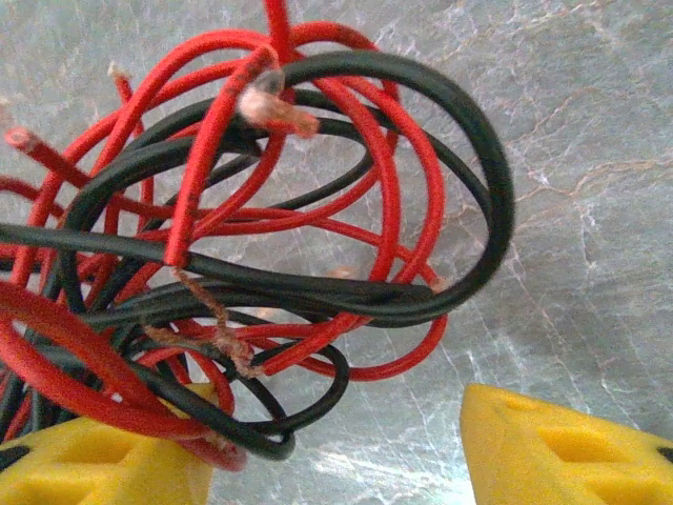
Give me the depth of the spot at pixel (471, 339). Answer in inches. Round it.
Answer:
About 6 in.
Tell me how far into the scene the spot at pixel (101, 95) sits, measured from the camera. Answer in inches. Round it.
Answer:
About 10 in.
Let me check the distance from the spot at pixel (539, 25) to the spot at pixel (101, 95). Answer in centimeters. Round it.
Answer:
About 24 cm.
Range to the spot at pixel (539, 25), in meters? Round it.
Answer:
About 0.14 m.
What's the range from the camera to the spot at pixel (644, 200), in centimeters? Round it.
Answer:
About 12 cm.
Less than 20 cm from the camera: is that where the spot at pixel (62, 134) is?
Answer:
No.
